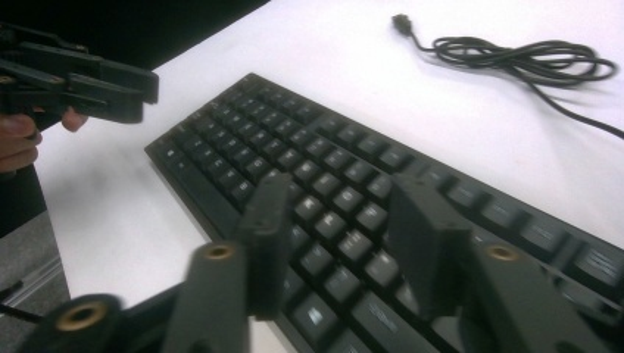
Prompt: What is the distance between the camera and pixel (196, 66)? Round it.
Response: The range from the camera to pixel (196, 66) is 41 centimetres.

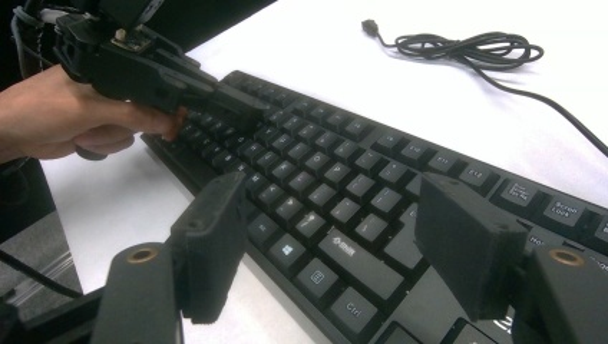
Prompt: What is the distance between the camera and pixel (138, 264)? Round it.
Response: The range from the camera to pixel (138, 264) is 6 centimetres.

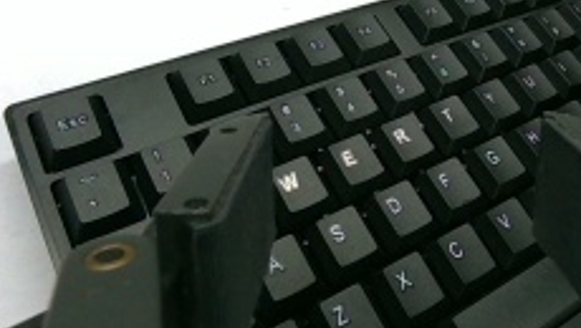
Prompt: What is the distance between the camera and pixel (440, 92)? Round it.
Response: The range from the camera to pixel (440, 92) is 18 centimetres.

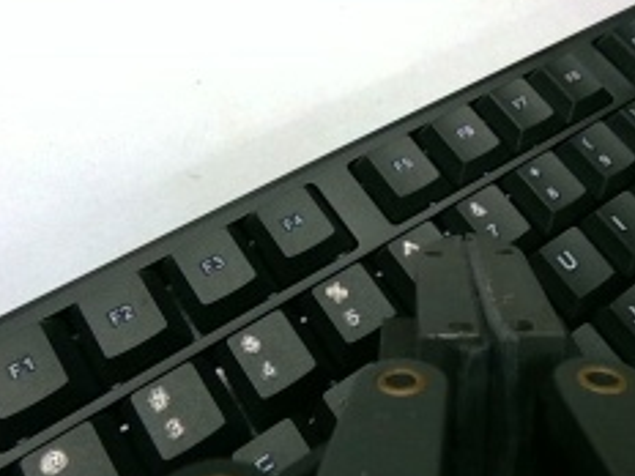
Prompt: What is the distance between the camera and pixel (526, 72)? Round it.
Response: The range from the camera to pixel (526, 72) is 15 centimetres.

